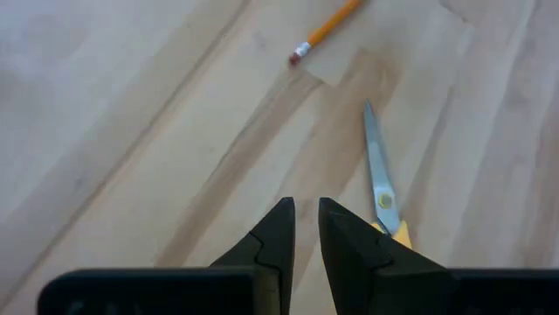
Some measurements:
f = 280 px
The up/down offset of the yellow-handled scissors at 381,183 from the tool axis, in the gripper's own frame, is 3.5cm down.
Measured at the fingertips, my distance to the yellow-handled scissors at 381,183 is 12.6cm.
